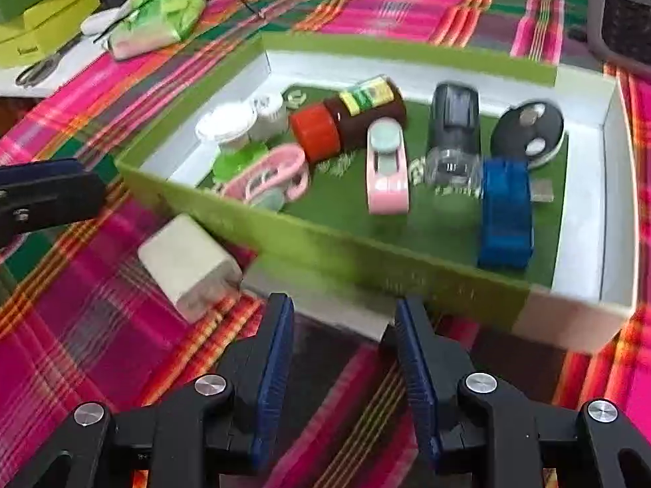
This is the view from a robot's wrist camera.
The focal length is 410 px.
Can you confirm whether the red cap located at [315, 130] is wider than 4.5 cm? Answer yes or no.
No
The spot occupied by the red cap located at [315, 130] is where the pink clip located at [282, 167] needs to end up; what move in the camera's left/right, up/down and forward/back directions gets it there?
Right 1.6 cm, up 1.8 cm, forward 0.3 cm
